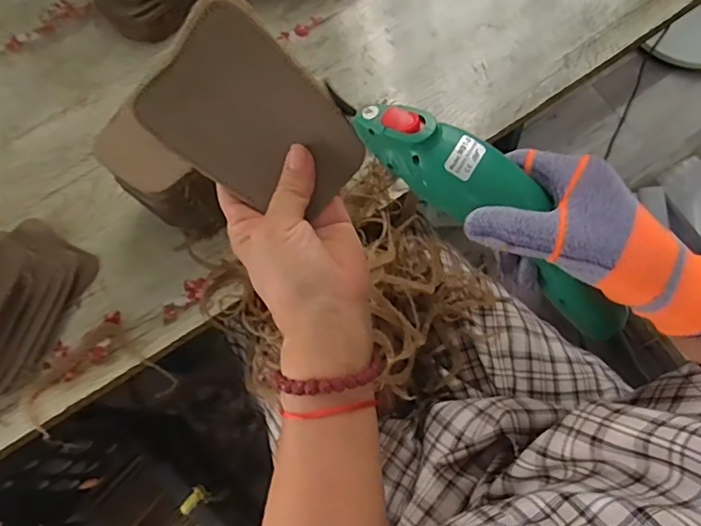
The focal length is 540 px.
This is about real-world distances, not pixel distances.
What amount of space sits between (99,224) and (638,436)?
48.9 cm

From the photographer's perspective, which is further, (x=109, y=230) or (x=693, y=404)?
(x=109, y=230)

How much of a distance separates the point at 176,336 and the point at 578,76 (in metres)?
0.457

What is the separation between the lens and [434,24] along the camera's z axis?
573 millimetres

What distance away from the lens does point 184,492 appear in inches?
22.33

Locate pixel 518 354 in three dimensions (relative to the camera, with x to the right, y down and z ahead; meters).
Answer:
(0.154, 0.083, 0.469)

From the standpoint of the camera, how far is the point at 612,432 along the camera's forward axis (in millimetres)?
263

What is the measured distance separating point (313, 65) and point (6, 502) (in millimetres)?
558

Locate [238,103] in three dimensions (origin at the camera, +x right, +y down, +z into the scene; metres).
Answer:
(-0.061, -0.091, 0.331)

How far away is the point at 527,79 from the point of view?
532 millimetres

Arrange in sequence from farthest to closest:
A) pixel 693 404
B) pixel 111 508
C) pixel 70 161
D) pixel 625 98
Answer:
1. pixel 625 98
2. pixel 111 508
3. pixel 70 161
4. pixel 693 404

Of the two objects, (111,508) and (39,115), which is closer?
(39,115)

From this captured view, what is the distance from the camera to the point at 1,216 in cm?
56.7

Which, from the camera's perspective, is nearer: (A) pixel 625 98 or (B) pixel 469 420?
(B) pixel 469 420

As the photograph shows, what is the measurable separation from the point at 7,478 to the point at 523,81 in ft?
2.096

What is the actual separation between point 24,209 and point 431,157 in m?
0.436

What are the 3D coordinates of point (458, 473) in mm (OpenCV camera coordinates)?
(84, 160, 398)

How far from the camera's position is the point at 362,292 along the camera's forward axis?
335mm

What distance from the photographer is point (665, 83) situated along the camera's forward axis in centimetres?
106.6

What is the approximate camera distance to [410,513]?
384mm

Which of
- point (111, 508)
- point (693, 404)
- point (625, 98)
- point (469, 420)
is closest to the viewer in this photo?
point (693, 404)

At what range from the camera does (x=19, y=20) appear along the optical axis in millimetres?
649

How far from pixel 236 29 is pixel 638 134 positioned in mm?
1026
